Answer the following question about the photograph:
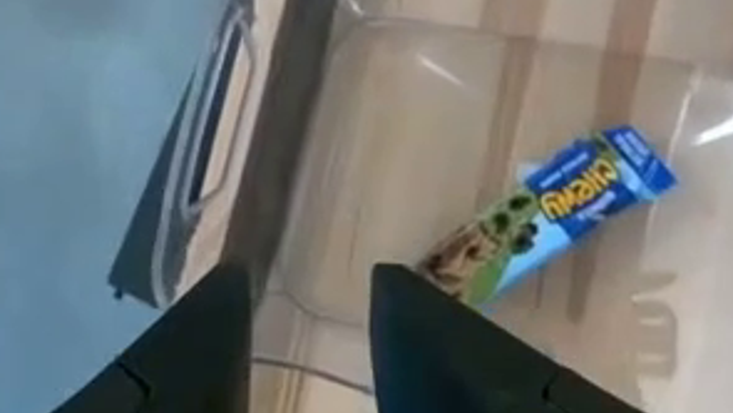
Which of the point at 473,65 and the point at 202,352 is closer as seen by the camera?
the point at 202,352

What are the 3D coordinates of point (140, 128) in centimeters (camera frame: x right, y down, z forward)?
(-40.0, -13.8, 138.0)

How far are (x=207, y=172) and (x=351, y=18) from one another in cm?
10.4

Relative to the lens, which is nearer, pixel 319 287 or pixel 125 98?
pixel 319 287

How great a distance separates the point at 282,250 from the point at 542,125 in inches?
5.19

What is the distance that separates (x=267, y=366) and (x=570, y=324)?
137 mm

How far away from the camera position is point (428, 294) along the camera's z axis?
9.6cm

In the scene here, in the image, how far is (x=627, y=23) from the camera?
1.196 feet

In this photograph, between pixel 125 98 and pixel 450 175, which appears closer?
pixel 450 175

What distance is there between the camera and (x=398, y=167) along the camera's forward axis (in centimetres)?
38.0

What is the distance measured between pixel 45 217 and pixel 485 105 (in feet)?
4.00

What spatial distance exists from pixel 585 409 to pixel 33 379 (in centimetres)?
147.2

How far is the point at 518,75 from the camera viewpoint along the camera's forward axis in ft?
1.22

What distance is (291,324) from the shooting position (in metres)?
0.38

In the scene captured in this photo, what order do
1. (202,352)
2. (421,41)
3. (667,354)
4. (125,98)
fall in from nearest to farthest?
(202,352), (667,354), (421,41), (125,98)

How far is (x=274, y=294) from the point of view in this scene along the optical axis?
38.6 cm

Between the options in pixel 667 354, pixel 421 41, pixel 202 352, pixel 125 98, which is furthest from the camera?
pixel 125 98

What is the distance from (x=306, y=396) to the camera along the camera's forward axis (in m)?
0.38

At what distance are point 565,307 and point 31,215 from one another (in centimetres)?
127.0

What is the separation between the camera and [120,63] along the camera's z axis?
1404 mm

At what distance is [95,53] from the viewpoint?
142.1 cm

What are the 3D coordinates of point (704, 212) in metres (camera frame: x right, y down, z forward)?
(0.136, 0.002, 0.351)

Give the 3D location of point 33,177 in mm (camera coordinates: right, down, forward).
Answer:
(-618, -52, 1425)
